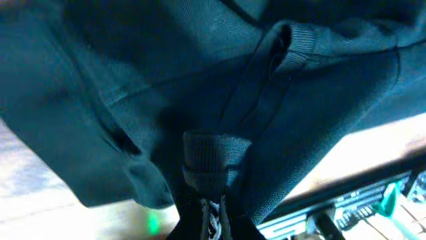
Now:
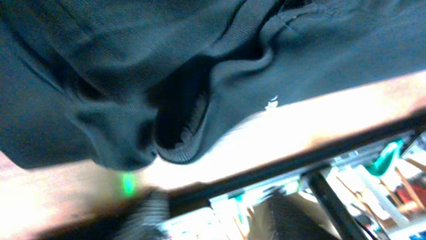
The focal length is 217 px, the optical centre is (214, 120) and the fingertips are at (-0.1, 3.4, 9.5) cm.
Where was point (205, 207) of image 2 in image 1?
out of view
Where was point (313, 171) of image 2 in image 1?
[318, 211]
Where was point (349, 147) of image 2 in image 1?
[350, 187]
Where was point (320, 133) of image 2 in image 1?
[321, 176]
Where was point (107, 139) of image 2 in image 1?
[146, 186]
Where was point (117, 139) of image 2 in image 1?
[152, 186]
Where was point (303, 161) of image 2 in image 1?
[308, 201]
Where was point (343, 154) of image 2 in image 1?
[345, 195]
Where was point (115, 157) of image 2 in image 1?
[150, 199]
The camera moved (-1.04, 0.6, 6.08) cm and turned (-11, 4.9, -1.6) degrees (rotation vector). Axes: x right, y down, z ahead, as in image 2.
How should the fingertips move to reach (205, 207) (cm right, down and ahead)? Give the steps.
Match in image 1: out of view, so can't triangulate
Depth by eye ≈ 26.6 cm
Right of the camera = (x - centre x) × depth / focal length = (205 - 214) × 26.6 / 217 = -1.1 cm
Down from the camera = (y - centre y) × depth / focal length = (207 - 120) × 26.6 / 217 = 10.7 cm
From the fingertips = (right, down, depth) - fingertips = (-1.1, 10.7, 26.6) - (-0.1, 3.4, 9.5) = (-1.0, 7.3, 17.1) cm
Between the fingers? no
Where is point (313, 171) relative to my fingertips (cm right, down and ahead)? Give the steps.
Match in image 1: (318, 211)
Lens distortion: small
Corrected for the turn = (318, 211) rotated by (11, -4.9, 1.6) degrees = (289, 165)
Disparity in x = 289 - 313 = -24 px
Pixels from centre = 289 - 214 = 75 px
Depth = (focal length × move right - pixels from centre × move ahead) / disparity = (217 × (-1.04) - 75 × 6.08) / (-24) = (-225.68 - 456) / (-24) = -681.68 / (-24) = 28.4 cm
Right of the camera = (x - centre x) × depth / focal length = (313 - 214) × 28.4 / 217 = 13.0 cm
Down from the camera = (y - centre y) × depth / focal length = (171 - 120) × 28.4 / 217 = 6.7 cm
From the fingertips = (right, down, depth) - fingertips = (13.0, 6.7, 28.4) - (-0.1, 3.4, 9.5) = (13.1, 3.3, 18.9) cm
Between the fingers? no
